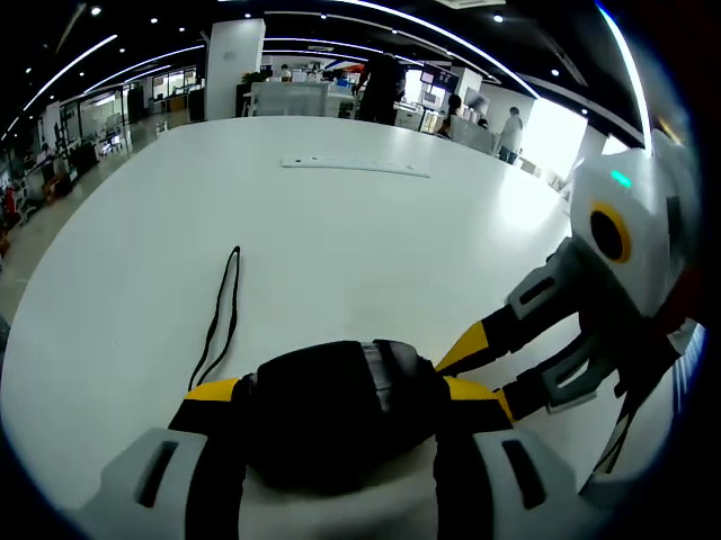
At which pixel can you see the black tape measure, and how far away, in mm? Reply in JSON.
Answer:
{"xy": [339, 411], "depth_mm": 57}

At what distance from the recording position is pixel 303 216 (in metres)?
0.263

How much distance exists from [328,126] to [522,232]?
637mm

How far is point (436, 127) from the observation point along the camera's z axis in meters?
2.895

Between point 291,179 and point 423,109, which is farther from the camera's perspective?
point 423,109

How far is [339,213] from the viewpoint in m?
0.279

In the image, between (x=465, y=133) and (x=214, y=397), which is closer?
(x=214, y=397)

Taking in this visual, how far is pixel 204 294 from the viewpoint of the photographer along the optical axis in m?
0.167

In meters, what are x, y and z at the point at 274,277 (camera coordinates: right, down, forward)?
(-0.064, 0.002, 0.193)

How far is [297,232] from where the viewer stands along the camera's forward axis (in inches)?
9.45

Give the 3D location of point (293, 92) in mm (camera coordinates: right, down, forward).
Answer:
(-367, -1175, 1165)

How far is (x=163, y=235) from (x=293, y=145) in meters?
0.356

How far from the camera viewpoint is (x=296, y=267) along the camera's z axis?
206 millimetres

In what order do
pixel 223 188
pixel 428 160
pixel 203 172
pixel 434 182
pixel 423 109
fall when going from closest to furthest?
1. pixel 223 188
2. pixel 203 172
3. pixel 434 182
4. pixel 428 160
5. pixel 423 109

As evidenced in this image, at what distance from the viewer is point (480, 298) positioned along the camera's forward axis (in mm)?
219

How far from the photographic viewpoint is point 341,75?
4035 mm

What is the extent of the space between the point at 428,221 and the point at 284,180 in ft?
0.707

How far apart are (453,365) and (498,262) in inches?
8.09
